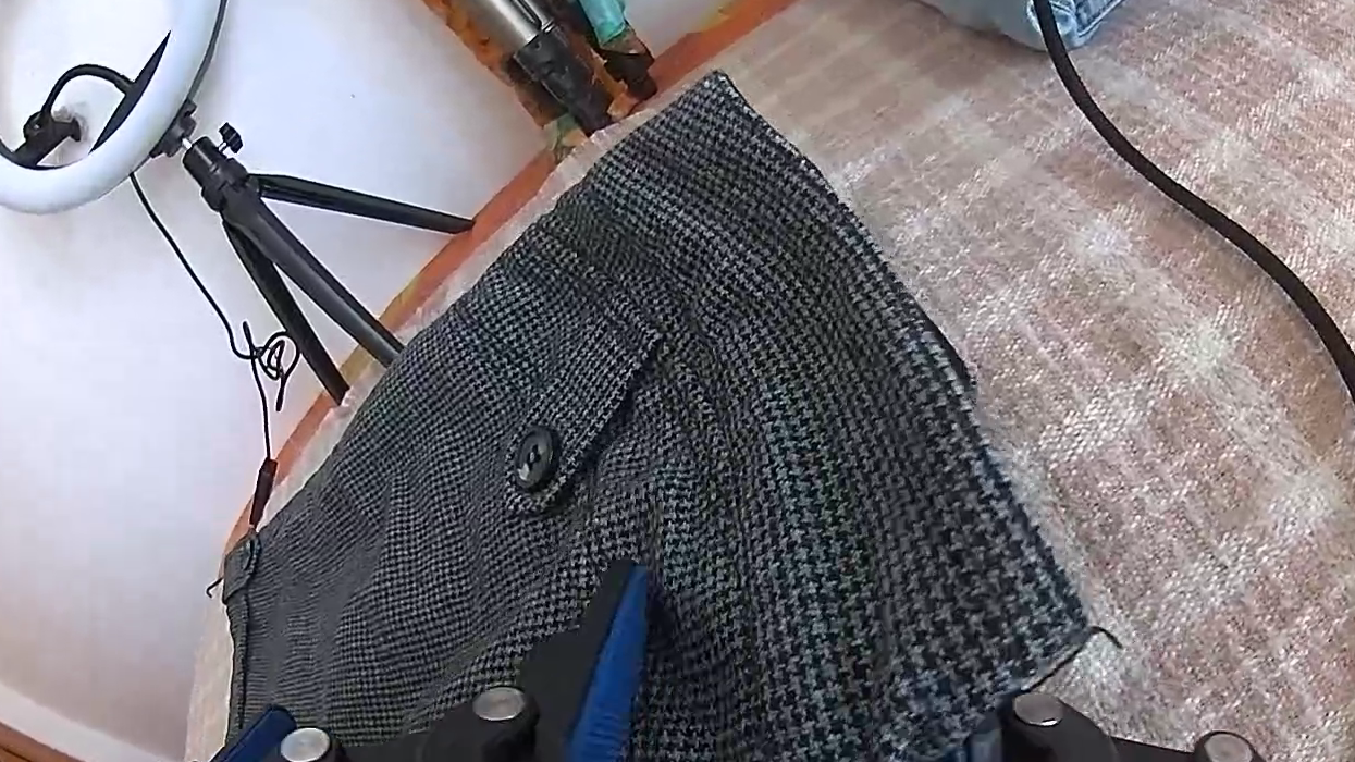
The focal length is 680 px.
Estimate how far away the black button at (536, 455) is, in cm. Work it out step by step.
Actual span ≈ 1.8 cm
Opposite edges: (528, 491), (544, 426)
Apparent span = √((544 - 528)² + (491 - 426)²) = 67 px
Distance = focal length · actual span / apparent span = 680 · 1.8 / 67 = 18.3 cm
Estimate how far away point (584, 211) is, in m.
0.171
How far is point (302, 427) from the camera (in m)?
0.486
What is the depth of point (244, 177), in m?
0.296
